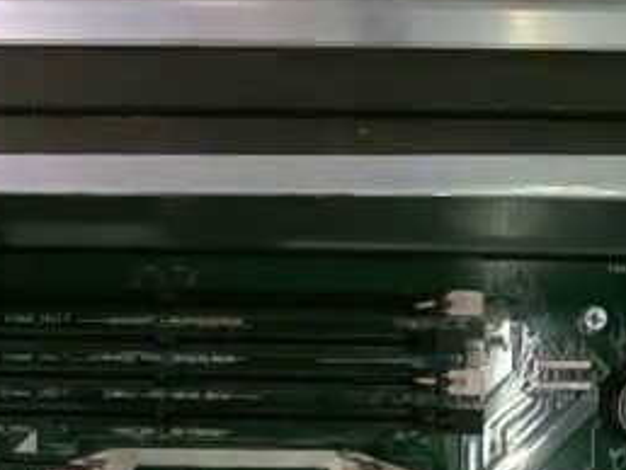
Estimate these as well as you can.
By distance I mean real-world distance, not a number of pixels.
> Distance from the spot at pixel (246, 350) to the spot at pixel (544, 173)?
15.1 cm.
> How far off is the spot at pixel (195, 313) from the spot at pixel (615, 446)?
12.0 cm.
> how much farther is the spot at pixel (246, 350) compared to the spot at pixel (476, 132)
13.9 cm.
> Which lies at a shorter distance from the camera: the spot at pixel (615, 446) or the spot at pixel (40, 105)?
The spot at pixel (40, 105).
> How far is the spot at pixel (544, 173) from where the picture was taken?
12.4 cm.
